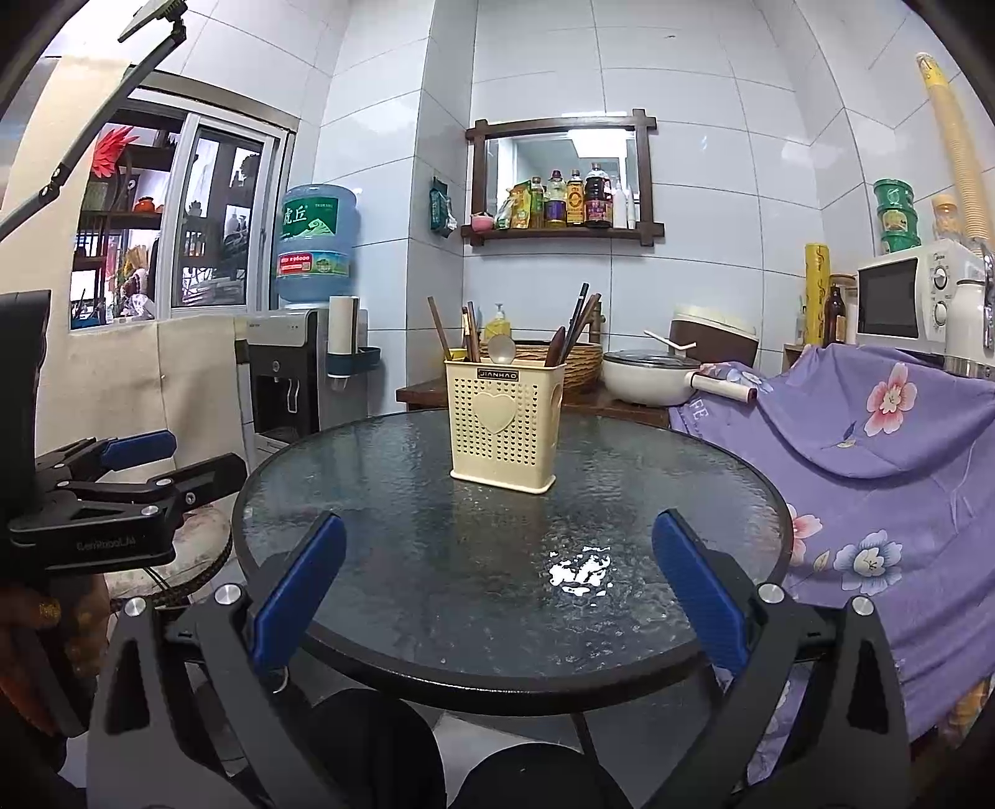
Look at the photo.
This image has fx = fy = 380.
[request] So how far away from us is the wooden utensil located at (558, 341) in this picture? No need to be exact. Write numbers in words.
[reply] forty-three centimetres
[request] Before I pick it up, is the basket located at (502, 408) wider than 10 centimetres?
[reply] yes
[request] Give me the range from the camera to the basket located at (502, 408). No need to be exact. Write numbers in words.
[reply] forty-six centimetres
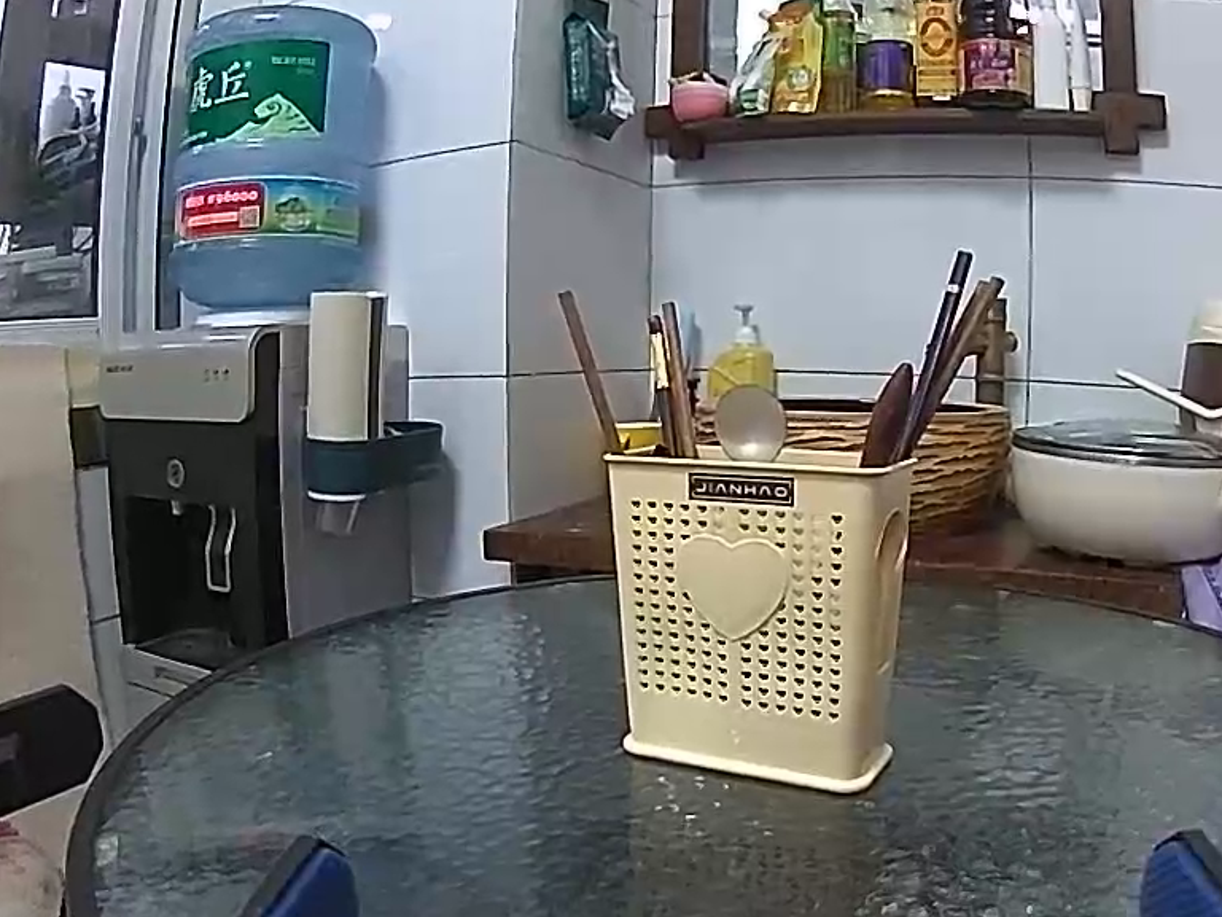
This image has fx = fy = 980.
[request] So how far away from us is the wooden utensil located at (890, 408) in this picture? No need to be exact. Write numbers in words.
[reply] forty-three centimetres
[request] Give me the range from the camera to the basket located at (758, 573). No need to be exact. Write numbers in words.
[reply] forty-six centimetres
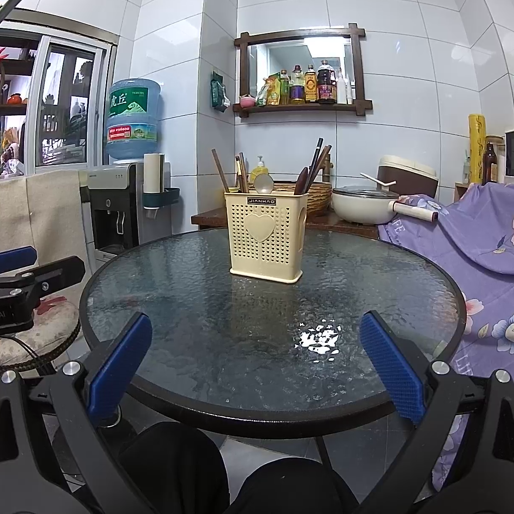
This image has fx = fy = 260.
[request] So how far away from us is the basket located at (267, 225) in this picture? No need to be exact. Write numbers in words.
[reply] forty-five centimetres
